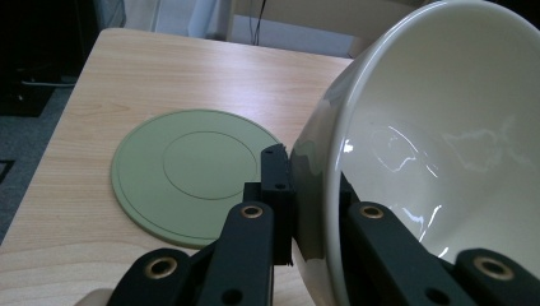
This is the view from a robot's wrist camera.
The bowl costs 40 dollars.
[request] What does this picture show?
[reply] A black gripper is holding a pale, glossy bowl by its rim above a wooden-topped table with a round green mat or plate on it.
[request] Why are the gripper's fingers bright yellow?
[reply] They aren't yellow; they're black.
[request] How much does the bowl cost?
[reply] 40 dollars.
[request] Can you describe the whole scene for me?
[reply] A black two-fingered gripper grasps the side of a shiny off-white bowl on the right of the view. Below it is a light wood-grain table with a flat, round, green disc lying on it. Beyond the table there is some grey flooring, a dark object and a few cables.
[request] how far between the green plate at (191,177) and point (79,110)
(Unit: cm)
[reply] 13.6 centimetres.
